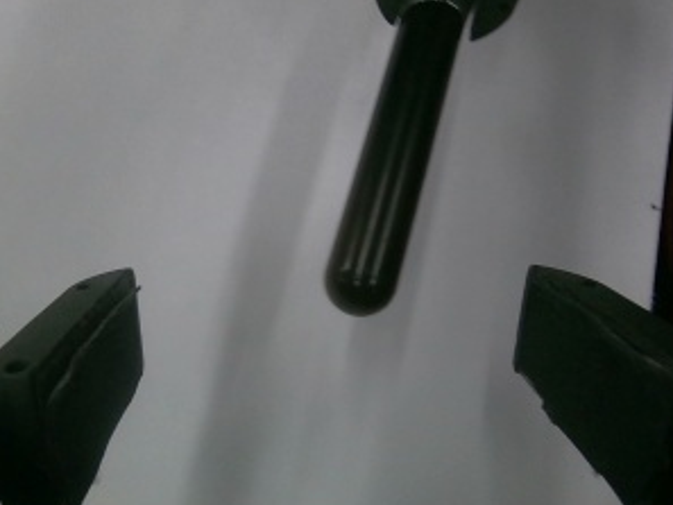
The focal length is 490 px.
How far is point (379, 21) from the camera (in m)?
0.184
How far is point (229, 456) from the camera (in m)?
0.145
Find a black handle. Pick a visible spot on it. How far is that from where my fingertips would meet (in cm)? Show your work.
Where the fingertips would meet: pixel (323, 295), depth ≈ 11.4 cm
Black handle: pixel (388, 177), depth ≈ 11.0 cm
Forward = object depth - fingertip depth = 11.0 - 11.4 = -0.4 cm
Right of the fingertips ≈ 1.4 cm
Down from the fingertips ≈ -2.7 cm
Distance = √(forward² + right² + down²) = √((-0.4)² + 1.4² + (-2.7)²) = 3.1 cm
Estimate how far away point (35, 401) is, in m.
0.063
